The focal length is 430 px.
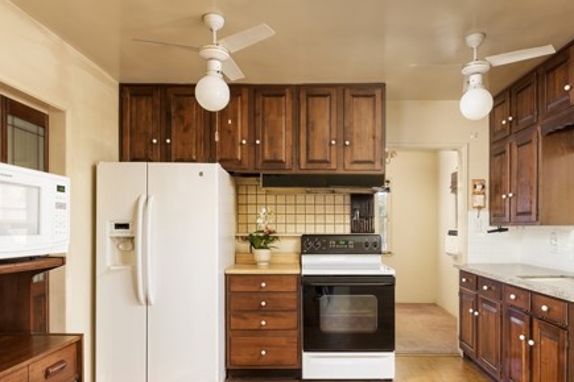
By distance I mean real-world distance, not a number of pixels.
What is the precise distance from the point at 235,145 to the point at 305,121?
2.04 feet

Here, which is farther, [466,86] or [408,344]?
[408,344]

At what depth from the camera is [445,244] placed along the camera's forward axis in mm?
6334

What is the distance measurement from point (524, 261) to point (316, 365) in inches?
84.5

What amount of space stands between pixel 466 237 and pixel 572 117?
5.32ft

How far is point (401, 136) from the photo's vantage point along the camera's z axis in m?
4.21

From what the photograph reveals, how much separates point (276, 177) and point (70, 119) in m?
1.59

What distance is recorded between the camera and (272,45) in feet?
9.63

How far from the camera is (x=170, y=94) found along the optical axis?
370cm

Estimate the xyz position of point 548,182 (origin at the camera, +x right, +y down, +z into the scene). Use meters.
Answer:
(1.95, -0.06, 3.23)

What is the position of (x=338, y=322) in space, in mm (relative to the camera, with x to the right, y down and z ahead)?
(408, 1043, 3372)

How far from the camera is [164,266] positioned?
3.15 metres

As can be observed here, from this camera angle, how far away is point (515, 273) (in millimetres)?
3229

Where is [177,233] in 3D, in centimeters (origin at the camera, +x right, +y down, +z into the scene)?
(-80, 32, 316)

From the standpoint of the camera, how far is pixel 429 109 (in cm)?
422

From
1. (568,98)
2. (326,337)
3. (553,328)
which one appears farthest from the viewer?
(326,337)

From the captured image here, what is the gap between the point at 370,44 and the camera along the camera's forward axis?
2.89m

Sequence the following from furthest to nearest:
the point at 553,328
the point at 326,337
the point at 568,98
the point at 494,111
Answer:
the point at 494,111 → the point at 326,337 → the point at 568,98 → the point at 553,328

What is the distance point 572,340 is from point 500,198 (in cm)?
174

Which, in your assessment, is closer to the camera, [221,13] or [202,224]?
[221,13]

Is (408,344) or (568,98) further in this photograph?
(408,344)

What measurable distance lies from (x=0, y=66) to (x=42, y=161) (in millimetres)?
722

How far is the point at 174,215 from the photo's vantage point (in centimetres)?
317
